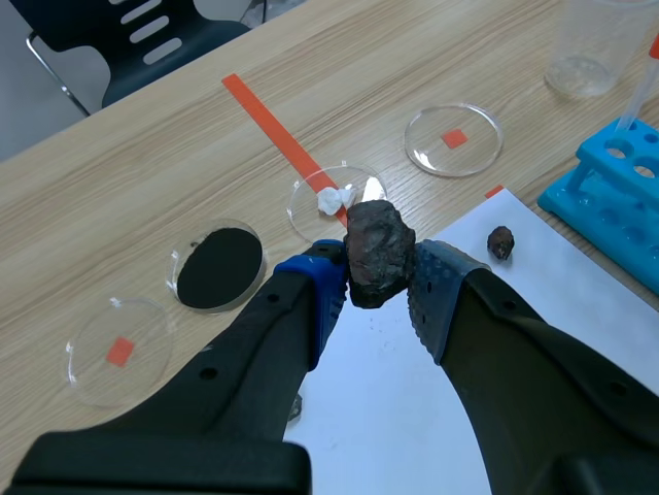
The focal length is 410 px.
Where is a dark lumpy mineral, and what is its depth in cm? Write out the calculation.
Location: (378, 241)
Opposite edges: (375, 201), (386, 301)
Apparent span = sqrt((386 - 375)**2 + (301 - 201)**2) = 101 px
True span ~ 3.5 cm
Distance from the camera = focal length * true span / apparent span = 410 * 3.5 / 101 = 14.2 cm
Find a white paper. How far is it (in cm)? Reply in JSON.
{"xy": [383, 428], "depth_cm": 27.4}
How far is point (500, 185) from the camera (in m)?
0.353
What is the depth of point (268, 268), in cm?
34.6
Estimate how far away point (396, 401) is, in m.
0.281
